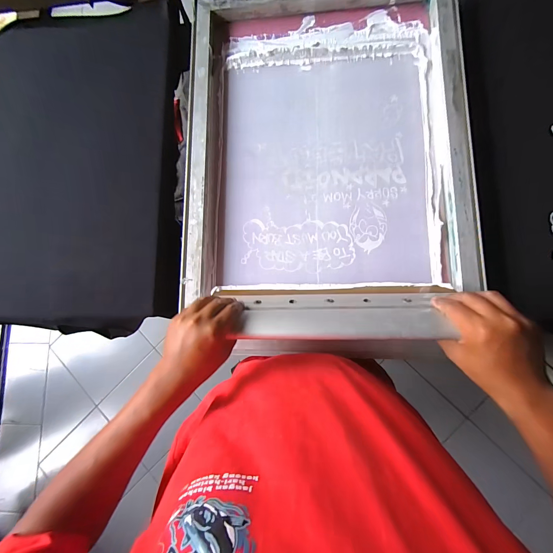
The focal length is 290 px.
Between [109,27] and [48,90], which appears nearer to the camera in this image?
[48,90]

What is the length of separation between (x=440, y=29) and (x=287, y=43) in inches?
10.21

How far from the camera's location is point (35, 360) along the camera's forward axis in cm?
140.9

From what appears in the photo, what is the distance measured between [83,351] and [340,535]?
71.41 inches

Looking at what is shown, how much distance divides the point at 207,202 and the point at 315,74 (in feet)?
1.017

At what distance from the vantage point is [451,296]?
0.361 metres

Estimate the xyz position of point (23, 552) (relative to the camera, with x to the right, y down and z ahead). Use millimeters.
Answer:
(-230, 250, 240)

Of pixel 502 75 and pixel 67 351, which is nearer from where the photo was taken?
pixel 502 75

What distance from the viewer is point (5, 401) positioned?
133.4 cm

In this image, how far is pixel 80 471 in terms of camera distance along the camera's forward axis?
0.300 m

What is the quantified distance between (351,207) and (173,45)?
0.504 meters

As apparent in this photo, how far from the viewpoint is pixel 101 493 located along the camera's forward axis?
30.3cm

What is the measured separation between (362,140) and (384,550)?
53.8cm

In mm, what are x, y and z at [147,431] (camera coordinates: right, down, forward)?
(-151, 180, 324)

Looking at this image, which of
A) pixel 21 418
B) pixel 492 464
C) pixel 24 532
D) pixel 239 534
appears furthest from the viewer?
pixel 21 418

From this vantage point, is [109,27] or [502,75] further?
[109,27]

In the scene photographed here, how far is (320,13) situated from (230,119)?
0.263 meters

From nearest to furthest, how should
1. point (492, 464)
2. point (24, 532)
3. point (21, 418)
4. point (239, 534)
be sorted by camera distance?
point (239, 534) → point (24, 532) → point (492, 464) → point (21, 418)

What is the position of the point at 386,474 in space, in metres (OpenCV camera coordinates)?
(0.081, 0.149, 0.222)

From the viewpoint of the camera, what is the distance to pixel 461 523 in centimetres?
19.6

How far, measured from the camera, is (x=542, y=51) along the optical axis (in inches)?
21.33

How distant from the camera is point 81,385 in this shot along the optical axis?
157.3 cm

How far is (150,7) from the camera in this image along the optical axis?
2.030ft
